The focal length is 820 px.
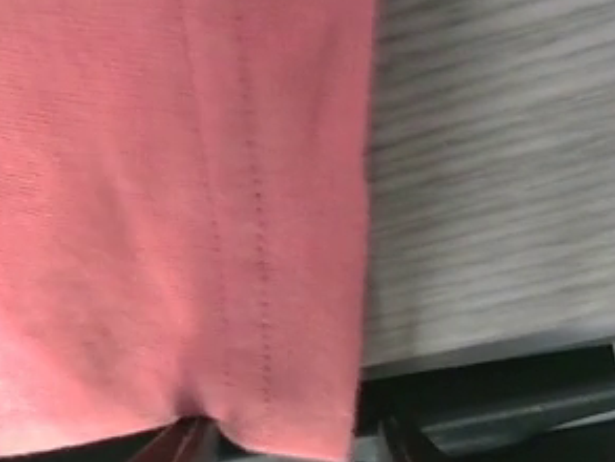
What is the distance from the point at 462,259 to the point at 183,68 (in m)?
0.048

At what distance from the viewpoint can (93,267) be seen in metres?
0.119

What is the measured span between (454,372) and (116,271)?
0.059 m

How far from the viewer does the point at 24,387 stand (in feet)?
0.445

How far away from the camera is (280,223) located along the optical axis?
11.4 cm

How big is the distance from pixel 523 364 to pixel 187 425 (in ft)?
0.187

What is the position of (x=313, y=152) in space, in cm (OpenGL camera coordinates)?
(0.1, 1.0, -10.6)

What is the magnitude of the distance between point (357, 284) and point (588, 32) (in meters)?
0.046

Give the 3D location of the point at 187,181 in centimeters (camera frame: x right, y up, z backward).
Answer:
(-1.6, 0.6, -10.9)

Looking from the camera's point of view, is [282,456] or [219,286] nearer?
[219,286]

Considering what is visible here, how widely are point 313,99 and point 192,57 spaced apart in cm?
1.5

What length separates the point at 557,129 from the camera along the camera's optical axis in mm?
103

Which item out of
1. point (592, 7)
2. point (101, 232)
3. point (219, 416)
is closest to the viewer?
point (592, 7)

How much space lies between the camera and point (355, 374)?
130 mm

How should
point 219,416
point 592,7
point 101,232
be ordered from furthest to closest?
1. point 219,416
2. point 101,232
3. point 592,7

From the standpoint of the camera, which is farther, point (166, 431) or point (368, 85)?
point (166, 431)

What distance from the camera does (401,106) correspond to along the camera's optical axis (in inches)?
3.95

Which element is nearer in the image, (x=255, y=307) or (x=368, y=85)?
(x=368, y=85)

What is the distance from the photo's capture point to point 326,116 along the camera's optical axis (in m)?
0.102

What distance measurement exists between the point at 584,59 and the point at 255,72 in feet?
0.123

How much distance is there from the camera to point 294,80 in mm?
98

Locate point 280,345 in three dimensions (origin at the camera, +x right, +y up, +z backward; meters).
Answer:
(-0.004, -0.018, -0.128)

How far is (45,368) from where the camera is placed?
13.2 cm
